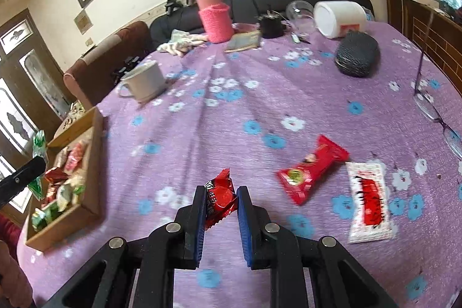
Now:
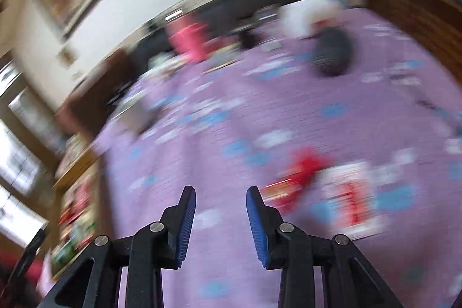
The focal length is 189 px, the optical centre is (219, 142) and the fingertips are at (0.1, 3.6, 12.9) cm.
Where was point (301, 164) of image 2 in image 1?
[317, 154]
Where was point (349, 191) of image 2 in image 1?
[364, 190]
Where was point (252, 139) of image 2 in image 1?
[266, 122]
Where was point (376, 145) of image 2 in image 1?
[392, 150]
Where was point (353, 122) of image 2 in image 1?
[373, 123]
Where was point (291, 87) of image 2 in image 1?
[312, 79]
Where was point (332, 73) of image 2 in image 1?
[355, 74]
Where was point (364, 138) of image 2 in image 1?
[382, 140]
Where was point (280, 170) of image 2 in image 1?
[294, 157]
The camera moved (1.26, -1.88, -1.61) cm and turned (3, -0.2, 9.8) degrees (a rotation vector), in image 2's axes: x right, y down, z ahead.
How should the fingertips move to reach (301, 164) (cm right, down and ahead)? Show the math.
In image 1: (317, 154)
Lens distortion: too large to triangulate
Depth by eye ≈ 16.8 cm
Right of the camera ≈ 7.9 cm
Down from the camera ≈ 2.2 cm
From the fingertips = (right, down, depth) − fingertips = (7.9, 2.2, 16.8) − (0.1, 3.6, 12.9) = (7.8, -1.4, 3.9) cm
Would the fingertips close on that exact spot? no
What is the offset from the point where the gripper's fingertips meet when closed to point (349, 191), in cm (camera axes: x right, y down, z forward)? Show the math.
In image 1: (364, 190)
Lens distortion: too large to triangulate
Depth by eye ≈ 13.4 cm
Right of the camera ≈ 11.5 cm
Down from the camera ≈ 4.4 cm
From the fingertips = (right, down, depth) − fingertips = (11.5, 4.4, 13.4) − (0.1, 3.6, 12.9) = (11.4, 0.8, 0.5) cm
Would the fingertips close on that exact spot? no
